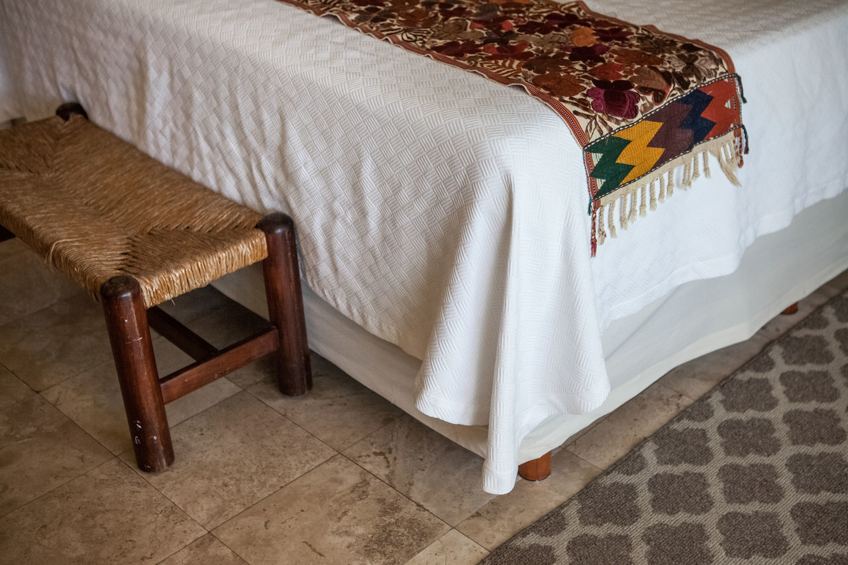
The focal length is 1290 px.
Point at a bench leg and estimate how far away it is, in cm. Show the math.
Position in the image: (138, 373)
Edge pixels: (117, 277), (158, 470)
Size in the image = √((158 − 117)² + (470 − 277)²) = 197 px
Physical size ≈ 39.0 cm
Depth = focal length × physical size ÷ size in the image = 1290 × 39.0 ÷ 197 = 255.4 cm
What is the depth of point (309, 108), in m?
2.576
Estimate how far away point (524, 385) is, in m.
2.450
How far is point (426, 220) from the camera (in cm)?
243.4
